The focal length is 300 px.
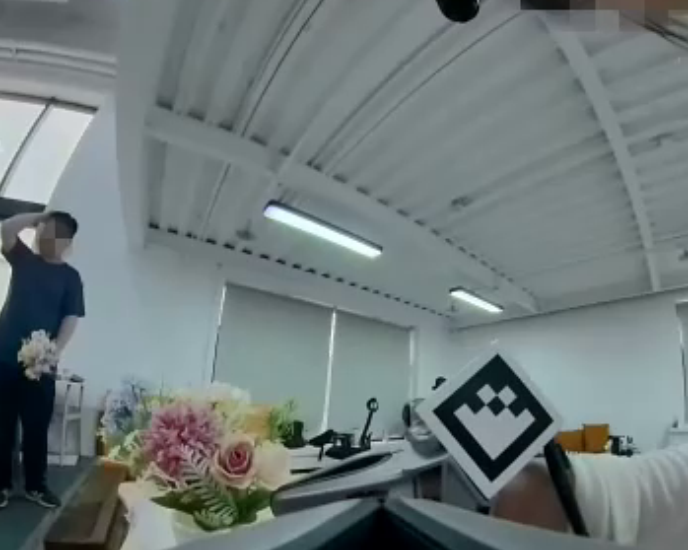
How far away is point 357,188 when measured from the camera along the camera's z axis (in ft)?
8.890

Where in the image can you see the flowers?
(202, 448)

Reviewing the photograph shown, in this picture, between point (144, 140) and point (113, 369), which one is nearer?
point (144, 140)

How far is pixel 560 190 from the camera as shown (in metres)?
2.254

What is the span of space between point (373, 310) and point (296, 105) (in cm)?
342.4

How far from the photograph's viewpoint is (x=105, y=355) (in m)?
2.809

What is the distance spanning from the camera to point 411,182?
8.395ft

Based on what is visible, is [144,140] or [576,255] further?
[576,255]

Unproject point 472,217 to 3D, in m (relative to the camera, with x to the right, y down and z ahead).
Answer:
(1.251, -0.608, 2.859)

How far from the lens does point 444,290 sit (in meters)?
4.647

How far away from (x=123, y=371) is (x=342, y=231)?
2.831 meters

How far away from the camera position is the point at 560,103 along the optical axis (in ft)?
5.176

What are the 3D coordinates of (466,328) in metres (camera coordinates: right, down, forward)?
(2.326, 0.954, 5.316)

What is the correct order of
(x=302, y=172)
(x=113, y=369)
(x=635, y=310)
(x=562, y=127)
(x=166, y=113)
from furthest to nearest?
(x=635, y=310), (x=113, y=369), (x=302, y=172), (x=166, y=113), (x=562, y=127)

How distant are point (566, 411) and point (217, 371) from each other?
5.153 meters

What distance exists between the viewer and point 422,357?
16.315 ft

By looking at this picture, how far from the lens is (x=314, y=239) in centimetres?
362.0

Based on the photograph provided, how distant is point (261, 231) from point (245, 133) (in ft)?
4.798
